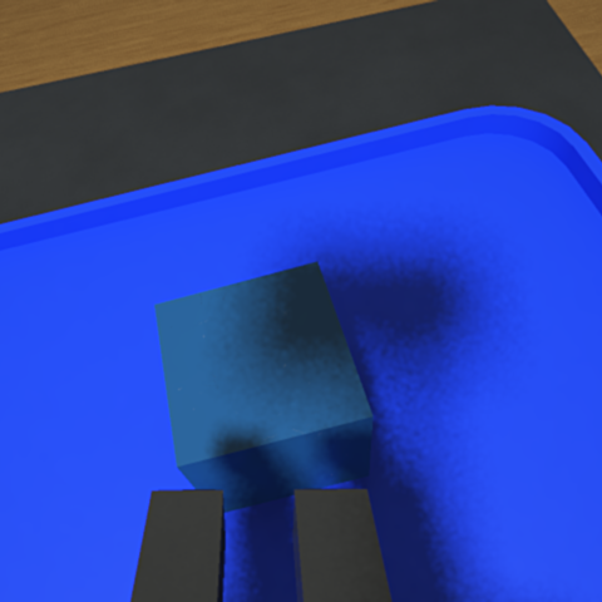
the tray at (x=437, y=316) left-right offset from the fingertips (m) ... right 0.061
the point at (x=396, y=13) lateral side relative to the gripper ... right
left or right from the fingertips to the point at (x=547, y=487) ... right
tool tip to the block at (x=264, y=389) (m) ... 0.045
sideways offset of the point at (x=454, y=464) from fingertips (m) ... right 0.057
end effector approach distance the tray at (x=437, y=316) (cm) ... 10.0
